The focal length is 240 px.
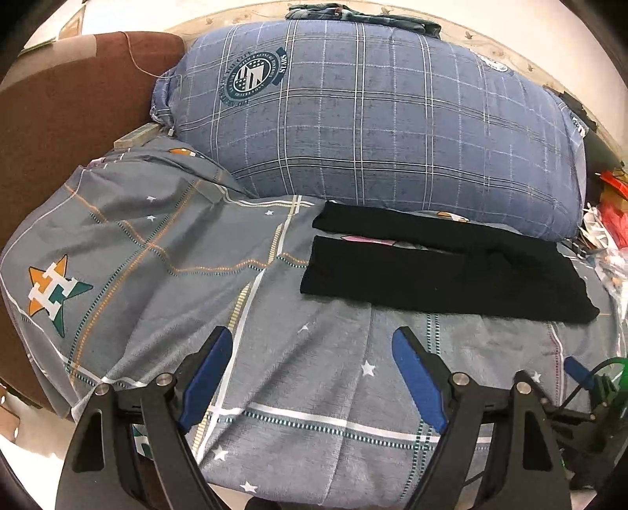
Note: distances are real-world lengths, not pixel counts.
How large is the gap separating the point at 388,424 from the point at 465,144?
54.9 cm

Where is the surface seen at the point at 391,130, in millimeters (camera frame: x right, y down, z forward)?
(163, -276, 428)

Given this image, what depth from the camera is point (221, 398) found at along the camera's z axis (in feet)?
0.63

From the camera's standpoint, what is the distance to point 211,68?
0.40m

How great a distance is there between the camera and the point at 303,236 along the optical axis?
0.37m

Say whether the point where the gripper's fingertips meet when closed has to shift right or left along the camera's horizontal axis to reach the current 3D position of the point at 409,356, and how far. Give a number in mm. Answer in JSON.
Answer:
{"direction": "right", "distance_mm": 41}

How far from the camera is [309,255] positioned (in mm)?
337

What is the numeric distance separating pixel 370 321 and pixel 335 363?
64mm

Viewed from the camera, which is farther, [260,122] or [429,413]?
[260,122]

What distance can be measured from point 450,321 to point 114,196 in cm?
49.6

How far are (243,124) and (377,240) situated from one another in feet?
1.23

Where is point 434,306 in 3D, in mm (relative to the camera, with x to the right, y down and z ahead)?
(146, 52, 262)

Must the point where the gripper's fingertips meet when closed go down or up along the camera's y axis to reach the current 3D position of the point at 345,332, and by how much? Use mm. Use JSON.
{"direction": "down", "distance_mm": 38}

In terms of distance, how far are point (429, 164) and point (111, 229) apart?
0.59 meters

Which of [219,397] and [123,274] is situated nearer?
[219,397]

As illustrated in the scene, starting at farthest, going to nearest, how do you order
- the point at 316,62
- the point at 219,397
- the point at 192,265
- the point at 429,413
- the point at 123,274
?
the point at 316,62 → the point at 192,265 → the point at 123,274 → the point at 219,397 → the point at 429,413

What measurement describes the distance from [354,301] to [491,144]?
51.0 cm

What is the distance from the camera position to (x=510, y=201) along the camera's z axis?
1.449ft

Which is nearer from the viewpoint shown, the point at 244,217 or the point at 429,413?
the point at 429,413

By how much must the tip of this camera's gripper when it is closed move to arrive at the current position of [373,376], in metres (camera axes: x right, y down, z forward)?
(0.059, 0.076, 0.083)

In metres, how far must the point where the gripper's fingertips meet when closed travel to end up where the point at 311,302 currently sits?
0.14

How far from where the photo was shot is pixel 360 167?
467 millimetres

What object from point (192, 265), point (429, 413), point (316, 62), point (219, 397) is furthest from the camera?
point (316, 62)

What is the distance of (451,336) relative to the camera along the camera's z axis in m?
0.23

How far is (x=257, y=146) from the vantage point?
0.46m

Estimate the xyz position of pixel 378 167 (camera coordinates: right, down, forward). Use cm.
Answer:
(13.5, -19.9, 46.4)

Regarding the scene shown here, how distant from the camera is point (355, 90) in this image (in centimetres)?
40.2
